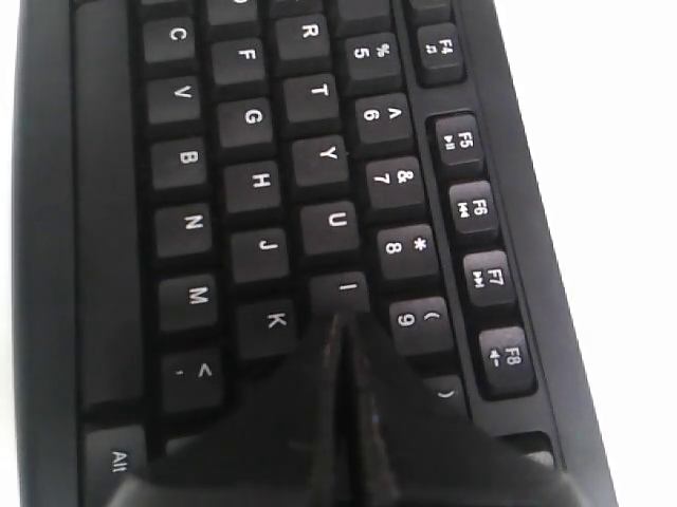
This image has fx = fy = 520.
**How far from the camera would you say the keyboard at pixel [243, 190] is?**
Looks like 138 millimetres.

**Range to the spot at pixel [35, 453]?**
The depth is 127 millimetres.

**Report the depth value at the spot at pixel [481, 129].**
Roughly 142 millimetres from the viewpoint.

**What's the range from the camera to the spot at pixel [461, 123]?**
I'd say 140 millimetres.

